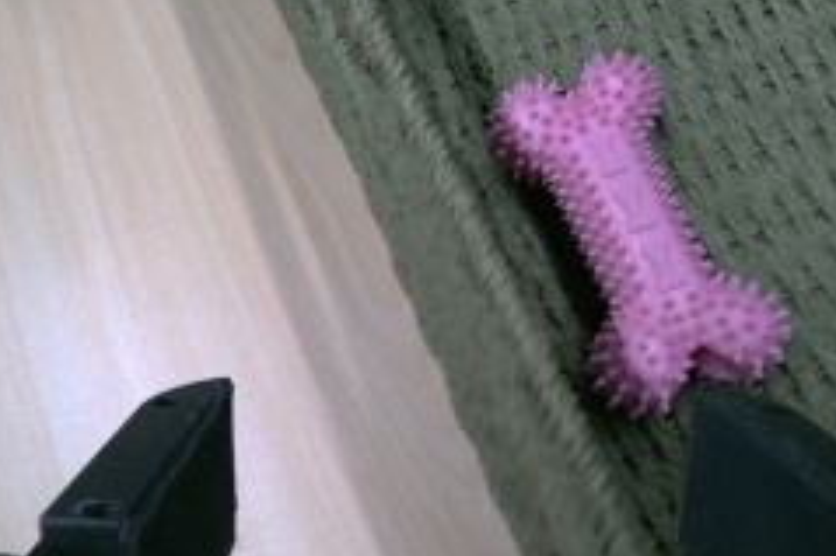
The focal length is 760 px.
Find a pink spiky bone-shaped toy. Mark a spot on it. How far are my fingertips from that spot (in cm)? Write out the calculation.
Where the fingertips would meet: pixel (443, 418), depth ≈ 11.2 cm
Pink spiky bone-shaped toy: pixel (697, 319), depth ≈ 22.0 cm
Ahead = object depth - fingertip depth = 22.0 - 11.2 = 10.8 cm
Right of the fingertips ≈ 8.2 cm
Down from the fingertips ≈ -2.2 cm
Straight-line distance = √(ahead² + right² + down²) = √(10.8² + 8.2² + (-2.2)²) = 13.7 cm
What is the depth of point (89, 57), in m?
0.314
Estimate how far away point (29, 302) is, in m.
0.284
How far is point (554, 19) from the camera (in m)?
0.289
